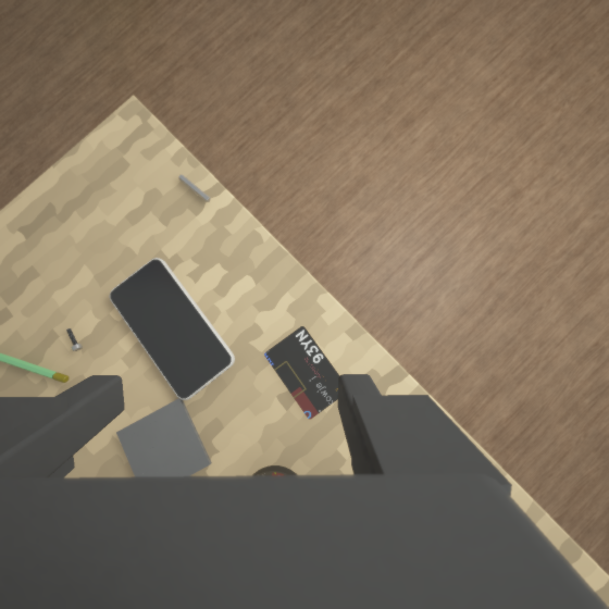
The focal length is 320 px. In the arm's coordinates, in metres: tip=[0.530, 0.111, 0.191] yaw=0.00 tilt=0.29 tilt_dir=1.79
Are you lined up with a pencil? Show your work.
Pencil: pixel (34, 368)
Spot straight below the gripper: (287, 362)
Error right in the picture ≈ -0.280 m
Error up in the picture ≈ -0.005 m
Picture right, in the arm's axes = (cos(yaw), sin(yaw)) = (cos(0.00), sin(0.00)) = (1.000, 0.000)
Picture up, in the arm's axes = (-sin(yaw), cos(yaw)) = (0.000, 1.000)
Move = error right · picture right + error up · picture up = -0.280 · (1.000, 0.000) + (-0.005) · (0.000, 1.000) = (-0.280, -0.005) m
Goal = tip + move = (0.530, 0.111) + (-0.280, -0.005) = (0.250, 0.106) m
Distance to move = √((-0.280)² + (-0.005)²) = 0.280 m
Lined up (within 0.02 m)? 0.280 ≥ 0.02, so no
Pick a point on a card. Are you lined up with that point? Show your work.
Card: pixel (305, 372)
Spot straight below the gripper: (287, 362)
Error right in the picture ≈ 0.019 m
Error up in the picture ≈ -0.011 m
Picture right, in the arm's axes = (cos(yaw), sin(yaw)) = (cos(0.00), sin(0.00)) = (1.000, 0.000)
Picture up, in the arm's axes = (-sin(yaw), cos(yaw)) = (0.000, 1.000)
Move = error right · picture right + error up · picture up = 0.019 · (1.000, 0.000) + (-0.011) · (0.000, 1.000) = (0.019, -0.011) m
Goal = tip + move = (0.530, 0.111) + (0.019, -0.011) = (0.549, 0.100) m
Distance to move = √(0.019² + (-0.011)²) = 0.022 m
Lined up (within 0.02 m)? 0.022 ≥ 0.02, so no
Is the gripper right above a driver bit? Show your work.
Driver bit: pixel (194, 188)
Spot straight below the gripper: (287, 362)
Error right in the picture ≈ -0.109 m
Error up in the picture ≈ 0.200 m
Picture right, in the arm's axes = (cos(yaw), sin(yaw)) = (cos(0.00), sin(0.00)) = (1.000, 0.000)
Picture up, in the arm's axes = (-sin(yaw), cos(yaw)) = (0.000, 1.000)
Move = error right · picture right + error up · picture up = -0.109 · (1.000, 0.000) + 0.200 · (0.000, 1.000) = (-0.109, 0.200) m
Goal = tip + move = (0.530, 0.111) + (-0.109, 0.200) = (0.421, 0.311) m
Distance to move = √((-0.109)² + 0.200²) = 0.228 m
Lined up (within 0.02 m)? 0.228 ≥ 0.02, so no
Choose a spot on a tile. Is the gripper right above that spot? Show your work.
Tile: pixel (164, 444)
Spot straight below the gripper: (287, 362)
Error right in the picture ≈ -0.130 m
Error up in the picture ≈ -0.085 m
Picture right, in the arm's axes = (cos(yaw), sin(yaw)) = (cos(0.00), sin(0.00)) = (1.000, 0.000)
Picture up, in the arm's axes = (-sin(yaw), cos(yaw)) = (0.000, 1.000)
Move = error right · picture right + error up · picture up = -0.130 · (1.000, 0.000) + (-0.085) · (0.000, 1.000) = (-0.130, -0.085) m
Goal = tip + move = (0.530, 0.111) + (-0.130, -0.085) = (0.400, 0.026) m
Distance to move = √((-0.130)² + (-0.085)²) = 0.155 m
Lined up (within 0.02 m)? 0.155 ≥ 0.02, so no
